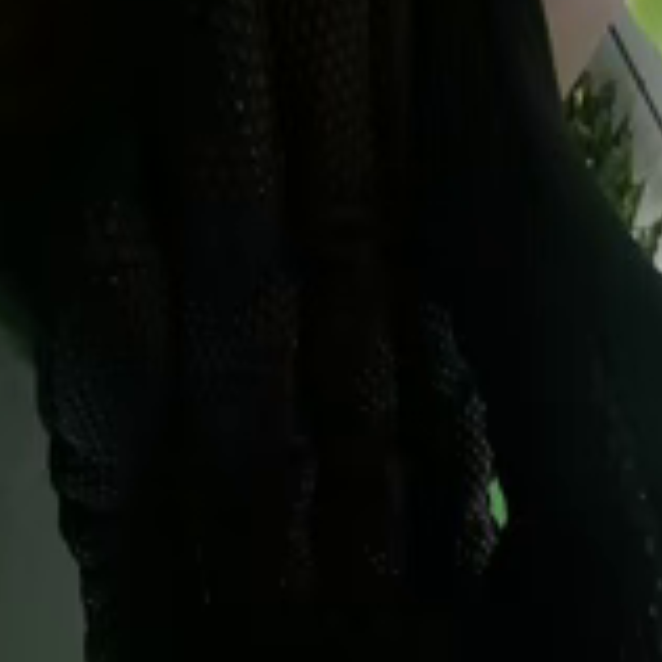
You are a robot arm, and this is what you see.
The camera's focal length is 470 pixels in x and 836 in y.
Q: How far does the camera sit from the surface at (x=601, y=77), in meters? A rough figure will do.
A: 2.65 m.
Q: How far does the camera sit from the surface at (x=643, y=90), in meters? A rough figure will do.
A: 2.59 m.
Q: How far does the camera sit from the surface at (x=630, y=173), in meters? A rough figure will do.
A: 2.66 m.
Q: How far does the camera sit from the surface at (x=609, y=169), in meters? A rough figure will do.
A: 2.69 m.
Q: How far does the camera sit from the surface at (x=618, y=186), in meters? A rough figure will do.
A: 2.69 m.
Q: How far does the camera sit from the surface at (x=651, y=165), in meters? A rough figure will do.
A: 2.62 m.
